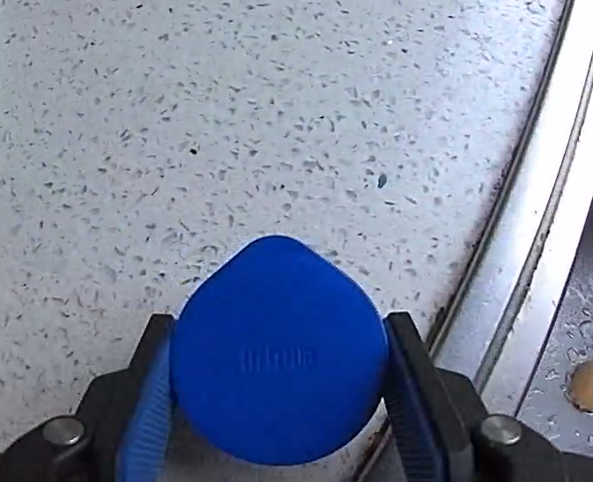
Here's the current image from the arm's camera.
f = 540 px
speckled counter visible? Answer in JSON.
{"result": true}
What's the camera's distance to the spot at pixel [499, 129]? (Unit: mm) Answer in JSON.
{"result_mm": 153}
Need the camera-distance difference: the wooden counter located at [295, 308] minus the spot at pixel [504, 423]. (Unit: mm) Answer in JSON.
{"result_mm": null}
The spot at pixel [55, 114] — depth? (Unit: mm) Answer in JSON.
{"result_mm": 157}
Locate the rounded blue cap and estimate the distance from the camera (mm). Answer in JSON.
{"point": [278, 352], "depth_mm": 101}
